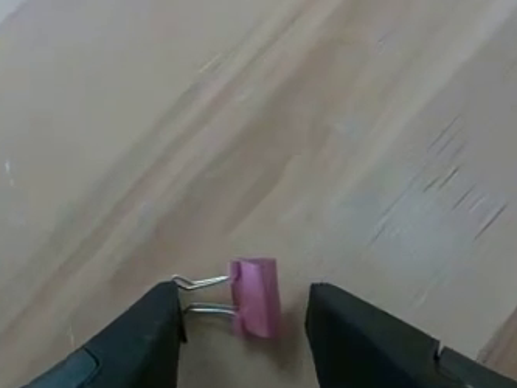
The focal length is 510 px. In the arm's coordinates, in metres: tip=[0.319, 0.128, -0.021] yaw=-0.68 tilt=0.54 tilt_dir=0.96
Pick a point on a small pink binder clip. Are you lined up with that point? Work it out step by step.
Small pink binder clip: at (250, 298)
Going straight down, the gripper lands at: (253, 309)
Gap right in the picture ~ -0.001 m
Gap up in the picture ~ 0.002 m
Picture right, in the arm's axes = (cos(yaw), sin(yaw)) = (cos(-0.68), sin(-0.68)) = (0.778, -0.629)
Picture up, in the arm's axes = (-sin(yaw), cos(yaw)) = (0.629, 0.778)
Move = gap right * picture right + gap up * picture up = -0.001 * (0.778, -0.629) + 0.002 * (0.629, 0.778) = (0.000, 0.002) m
Target = tip + move = (0.319, 0.128) + (0.000, 0.002) = (0.319, 0.130) m
Length of the move = sqrt(0.000**2 + 0.002**2) = 0.002 m
Lined up (within 0.02 m)? 0.002 < 0.02, so yes
